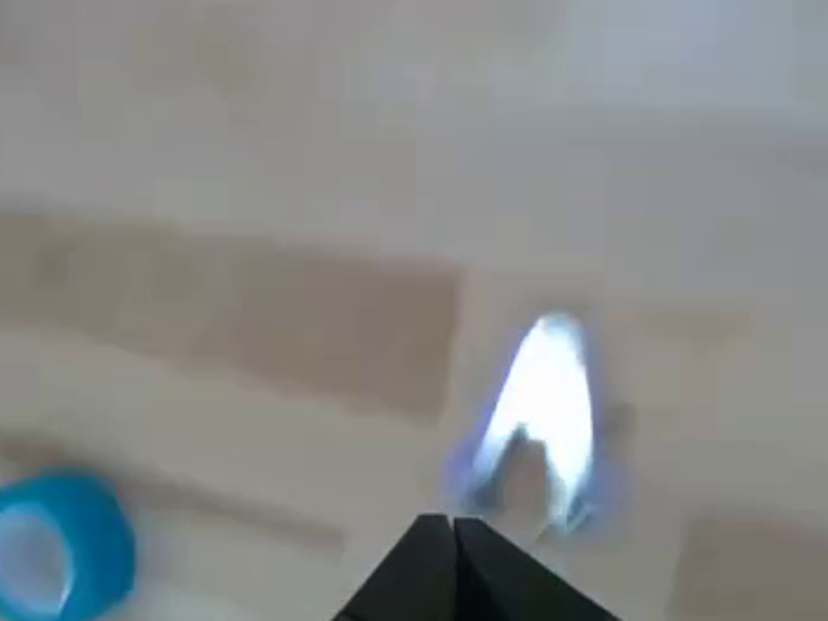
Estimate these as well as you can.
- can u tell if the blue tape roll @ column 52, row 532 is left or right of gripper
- Left.
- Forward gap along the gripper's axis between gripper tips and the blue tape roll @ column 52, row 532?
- 146 mm.
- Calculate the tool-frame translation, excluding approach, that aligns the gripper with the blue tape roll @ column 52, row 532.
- Left by 128 mm, down by 81 mm.
